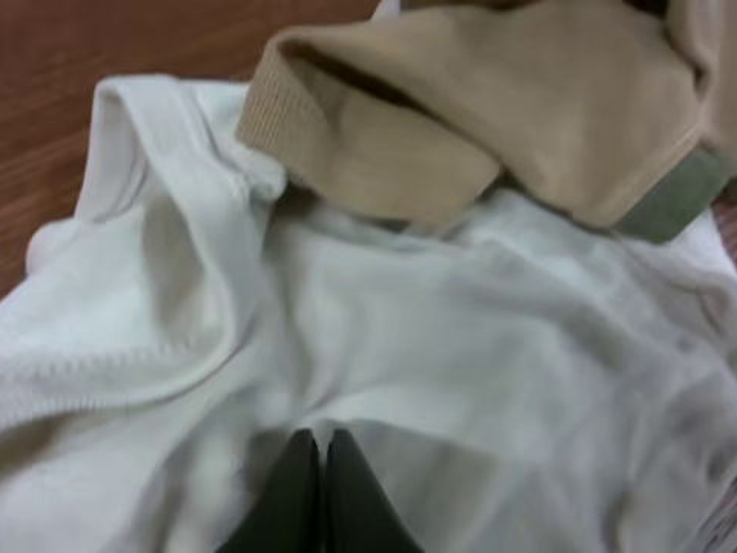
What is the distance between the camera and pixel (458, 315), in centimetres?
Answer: 12.5 centimetres
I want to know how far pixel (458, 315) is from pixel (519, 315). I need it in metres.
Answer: 0.016 metres
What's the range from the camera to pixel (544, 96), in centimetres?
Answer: 12.5 centimetres
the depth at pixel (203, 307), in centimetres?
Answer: 8.7 centimetres
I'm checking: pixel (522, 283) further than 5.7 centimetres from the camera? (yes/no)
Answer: Yes
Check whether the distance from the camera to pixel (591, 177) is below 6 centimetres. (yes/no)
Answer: No
